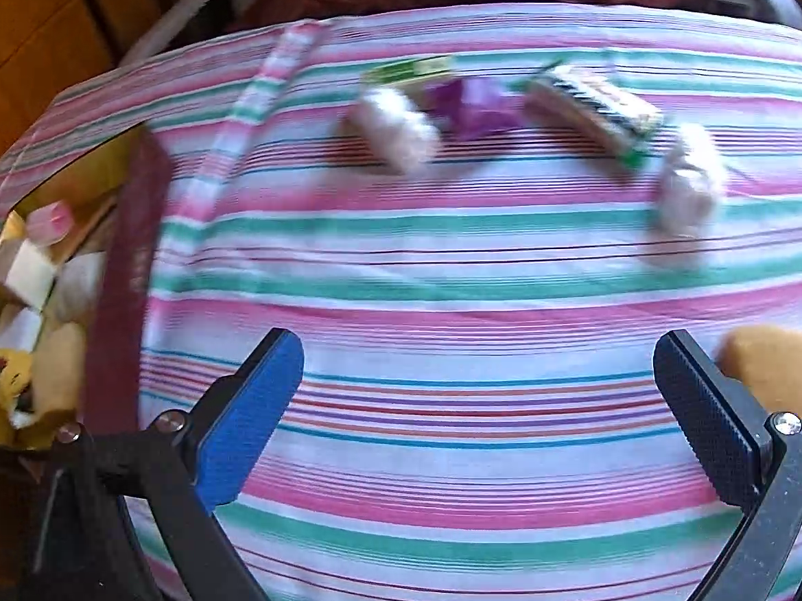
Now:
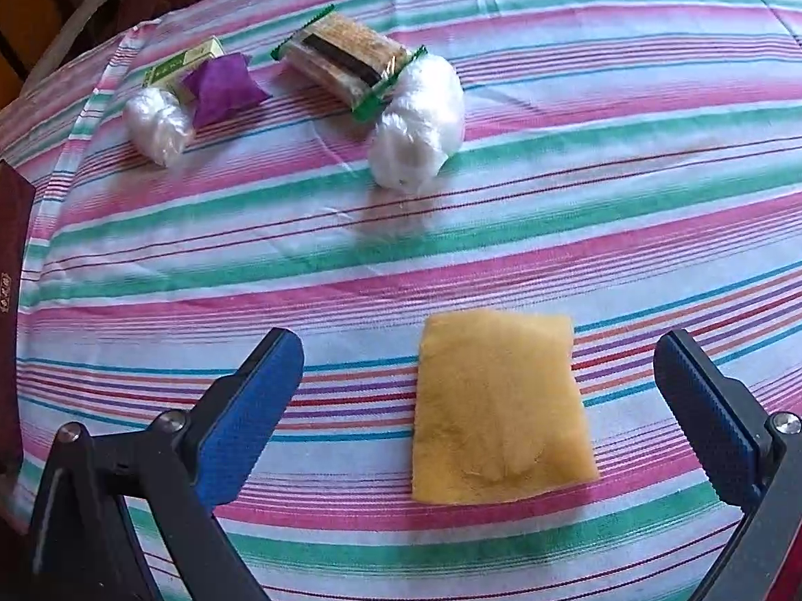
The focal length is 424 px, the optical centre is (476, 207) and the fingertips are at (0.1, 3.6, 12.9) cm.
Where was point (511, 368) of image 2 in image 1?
[796, 369]
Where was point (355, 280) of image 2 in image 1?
[652, 302]
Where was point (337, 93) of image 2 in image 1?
[599, 139]
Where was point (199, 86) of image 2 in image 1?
[457, 101]
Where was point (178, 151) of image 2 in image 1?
[421, 160]
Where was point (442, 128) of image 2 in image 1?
[716, 186]
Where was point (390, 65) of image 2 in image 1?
[644, 123]
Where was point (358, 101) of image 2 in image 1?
[625, 150]
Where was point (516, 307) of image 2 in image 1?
[778, 324]
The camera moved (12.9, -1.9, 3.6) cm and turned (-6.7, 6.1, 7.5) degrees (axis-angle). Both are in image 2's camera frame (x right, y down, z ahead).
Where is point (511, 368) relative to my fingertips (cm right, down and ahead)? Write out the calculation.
Match in image 1: (796, 369)
Lens distortion: too large to triangulate
Depth by eye ≈ 13.1 cm
Right of the camera ≈ 1.1 cm
Down from the camera ≈ 5.2 cm
From the fingertips = (right, down, depth) − fingertips = (1.1, 5.2, 13.1) − (0.1, 3.6, 12.9) = (1.0, 1.6, 0.2) cm
Between the fingers? maybe
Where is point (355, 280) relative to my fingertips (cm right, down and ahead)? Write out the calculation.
Match in image 1: (652, 302)
Lens distortion: too large to triangulate
Depth by eye ≈ 18.4 cm
Right of the camera ≈ -5.5 cm
Down from the camera ≈ 3.3 cm
From the fingertips = (right, down, depth) − fingertips = (-5.5, 3.3, 18.4) − (0.1, 3.6, 12.9) = (-5.6, -0.3, 5.5) cm
Between the fingers? no
